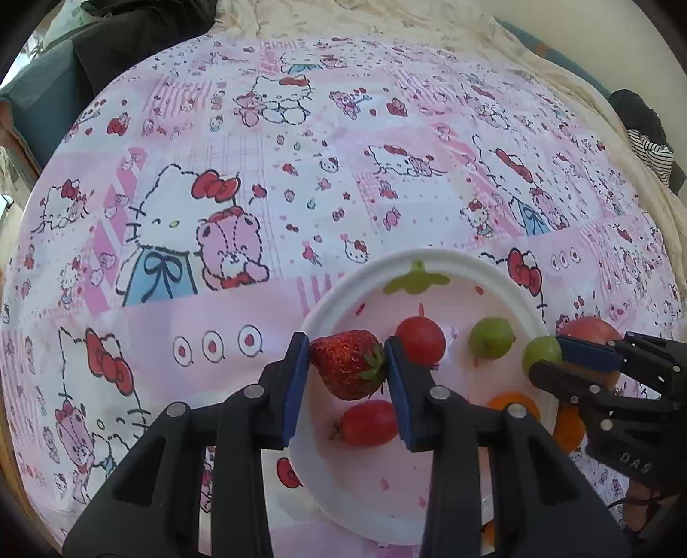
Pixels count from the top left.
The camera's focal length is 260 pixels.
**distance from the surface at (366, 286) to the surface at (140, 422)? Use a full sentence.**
The distance separating the surface at (366, 286) and the surface at (140, 422) is roughly 0.174 m.

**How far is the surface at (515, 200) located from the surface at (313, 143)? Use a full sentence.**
The straight-line distance between the surface at (515, 200) and the surface at (313, 143) is 0.206 m.

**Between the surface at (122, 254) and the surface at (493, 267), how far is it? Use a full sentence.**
Measured in 3D, the distance from the surface at (493, 267) to the surface at (122, 254) is 0.266 m.

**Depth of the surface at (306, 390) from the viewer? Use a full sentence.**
The camera is separated from the surface at (306, 390) by 0.131 m.

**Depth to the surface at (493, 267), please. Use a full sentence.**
From the viewpoint of this photo, the surface at (493, 267) is 0.175 m away.

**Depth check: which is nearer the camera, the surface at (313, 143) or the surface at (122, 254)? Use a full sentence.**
Out of the surface at (313, 143) and the surface at (122, 254), closest to the camera is the surface at (122, 254).

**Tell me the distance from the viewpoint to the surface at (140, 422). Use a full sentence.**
The image puts the surface at (140, 422) at a depth of 0.110 m.

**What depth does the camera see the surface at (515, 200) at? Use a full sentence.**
From where the picture was taken, the surface at (515, 200) is about 0.220 m away.

